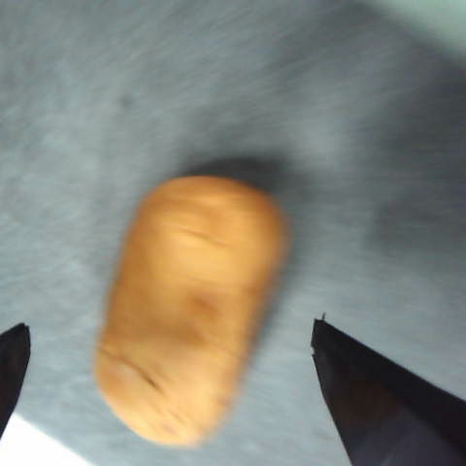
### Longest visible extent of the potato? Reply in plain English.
It's 84 millimeters long.

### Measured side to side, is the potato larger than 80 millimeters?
No

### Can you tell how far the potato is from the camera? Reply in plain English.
Estimated at 118 millimeters.

